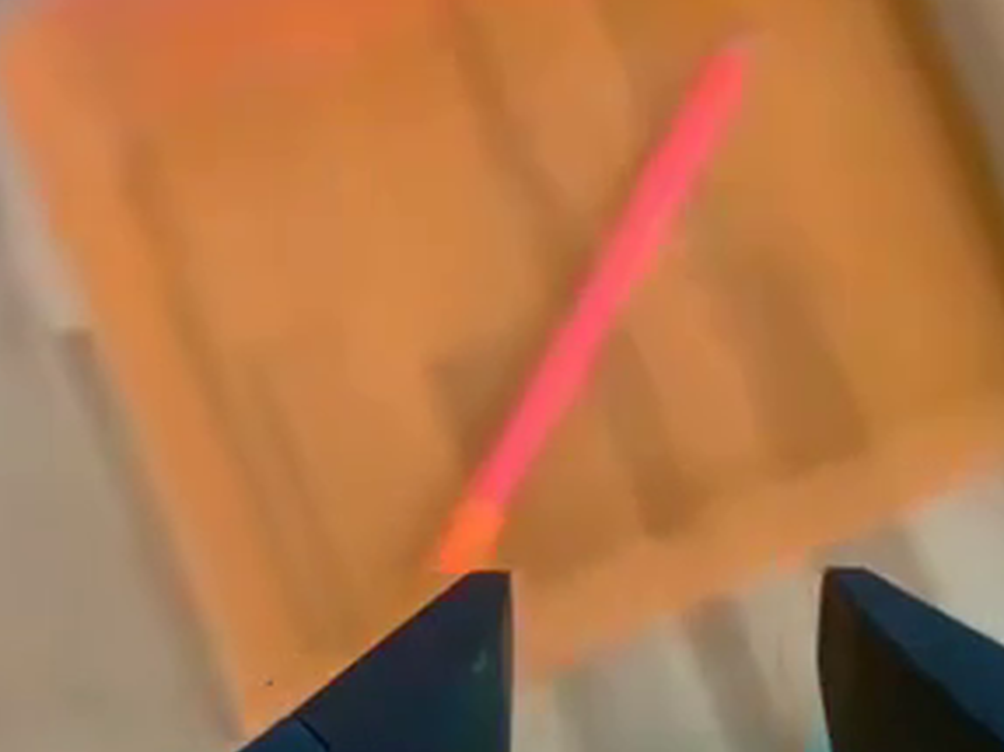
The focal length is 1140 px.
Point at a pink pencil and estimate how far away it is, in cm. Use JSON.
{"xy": [589, 316], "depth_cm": 33.3}
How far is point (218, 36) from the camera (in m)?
0.315
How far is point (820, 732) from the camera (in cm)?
34.2
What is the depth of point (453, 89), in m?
0.334
